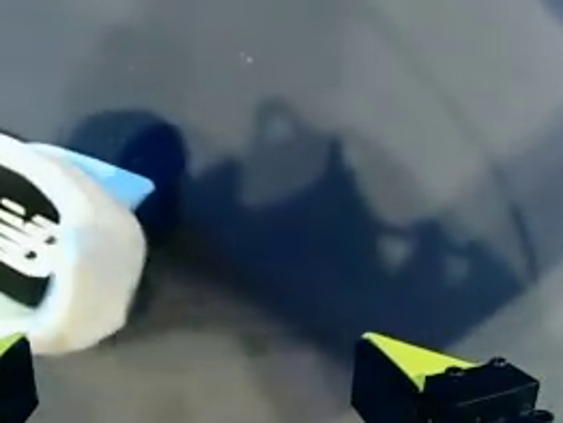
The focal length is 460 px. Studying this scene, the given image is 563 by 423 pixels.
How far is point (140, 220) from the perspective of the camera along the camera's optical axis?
0.246 metres

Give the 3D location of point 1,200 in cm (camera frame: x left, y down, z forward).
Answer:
(13.1, -0.3, 18.6)

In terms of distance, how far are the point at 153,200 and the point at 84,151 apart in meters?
0.048

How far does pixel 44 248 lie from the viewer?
0.192 meters

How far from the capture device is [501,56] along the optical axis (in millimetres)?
303

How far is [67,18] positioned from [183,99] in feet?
0.286

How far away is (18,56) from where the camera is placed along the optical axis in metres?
0.222

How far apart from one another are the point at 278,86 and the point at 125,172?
10.2cm

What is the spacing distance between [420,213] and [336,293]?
75 millimetres

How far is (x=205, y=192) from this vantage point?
0.254m

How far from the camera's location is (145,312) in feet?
0.817

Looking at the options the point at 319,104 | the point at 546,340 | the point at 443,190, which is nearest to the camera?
the point at 319,104

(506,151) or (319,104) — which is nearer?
(319,104)

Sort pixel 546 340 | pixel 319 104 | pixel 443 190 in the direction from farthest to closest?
pixel 546 340, pixel 443 190, pixel 319 104

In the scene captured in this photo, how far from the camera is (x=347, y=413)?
0.285 meters

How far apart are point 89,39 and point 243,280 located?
0.168 metres

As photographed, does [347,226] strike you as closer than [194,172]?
No

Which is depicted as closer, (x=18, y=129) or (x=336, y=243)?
(x=18, y=129)

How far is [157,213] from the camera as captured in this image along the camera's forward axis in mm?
248

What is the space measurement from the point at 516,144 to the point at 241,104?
0.209 metres

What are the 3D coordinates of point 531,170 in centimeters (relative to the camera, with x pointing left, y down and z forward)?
(-19.6, -2.6, 31.3)

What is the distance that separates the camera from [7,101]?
22.3 centimetres

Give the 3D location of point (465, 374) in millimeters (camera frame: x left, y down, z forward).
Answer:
(-39, 34, 84)
